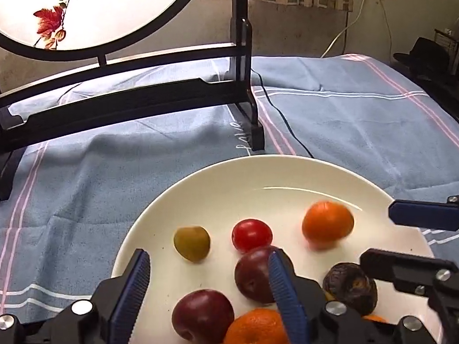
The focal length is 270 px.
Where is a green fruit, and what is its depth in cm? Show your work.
Pixel: (192, 242)
Opposite edges: (173, 244), (210, 244)
Span in pixels = 210 - 173 = 37 px
Physical span ≈ 2.8 cm
Distance = focal length × physical span / span in pixels = 270 × 2.8 / 37 = 20.4 cm
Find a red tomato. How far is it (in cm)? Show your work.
Pixel: (250, 234)
Opposite edges: (231, 240), (270, 228)
Span in pixels = √((270 - 231)² + (240 - 228)²) = 41 px
Physical span ≈ 3.1 cm
Distance = focal length × physical span / span in pixels = 270 × 3.1 / 41 = 20.4 cm
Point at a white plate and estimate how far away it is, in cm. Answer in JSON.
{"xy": [213, 185], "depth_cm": 24.4}
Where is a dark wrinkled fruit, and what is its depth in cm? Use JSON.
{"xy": [349, 287], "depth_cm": 16.3}
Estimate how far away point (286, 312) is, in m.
0.090
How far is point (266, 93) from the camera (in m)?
0.421
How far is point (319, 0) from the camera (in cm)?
68.8
